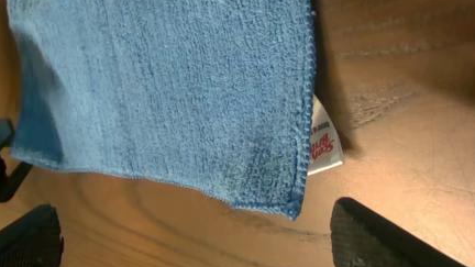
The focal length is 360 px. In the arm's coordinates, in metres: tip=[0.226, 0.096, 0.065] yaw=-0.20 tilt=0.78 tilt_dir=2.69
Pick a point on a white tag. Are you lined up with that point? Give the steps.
White tag: at (327, 149)
Going straight down, the gripper lands at: (303, 157)
Error right in the image ≈ 0.004 m
Error up in the image ≈ 0.000 m
Image right, in the arm's axes = (cos(yaw), sin(yaw)) = (cos(-0.20), sin(-0.20)) = (0.980, -0.199)
Image up, in the arm's axes = (-sin(yaw), cos(yaw)) = (0.199, 0.980)
Move = error right × image right + error up × image up = 0.004 × (0.980, -0.199) + 0.000 × (0.199, 0.980) = (0.004, -0.001) m
Goal = tip + move = (0.226, 0.096) + (0.004, -0.001) = (0.230, 0.095) m
Distance to move = √(0.004² + (-0.001)²) = 0.004 m
Lined up (within 0.02 m)? 0.004 < 0.02, so yes
